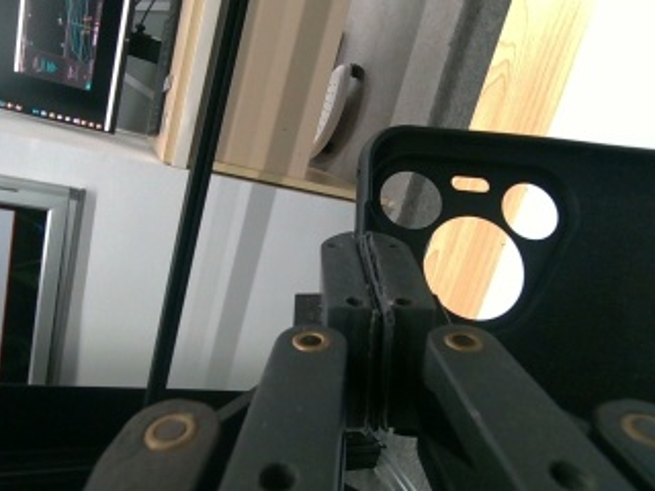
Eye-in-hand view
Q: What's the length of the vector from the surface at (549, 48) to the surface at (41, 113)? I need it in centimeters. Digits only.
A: 150.0
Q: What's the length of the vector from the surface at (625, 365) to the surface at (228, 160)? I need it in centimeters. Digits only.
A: 122.3
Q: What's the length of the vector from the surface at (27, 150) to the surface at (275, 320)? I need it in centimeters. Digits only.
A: 82.9
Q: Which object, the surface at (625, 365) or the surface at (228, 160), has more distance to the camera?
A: surface at (228, 160)
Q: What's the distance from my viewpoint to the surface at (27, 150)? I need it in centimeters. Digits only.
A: 102.0
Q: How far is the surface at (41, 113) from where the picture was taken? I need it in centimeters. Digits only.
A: 135.8
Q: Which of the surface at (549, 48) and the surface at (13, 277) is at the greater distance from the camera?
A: surface at (13, 277)
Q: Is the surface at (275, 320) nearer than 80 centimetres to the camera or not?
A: no
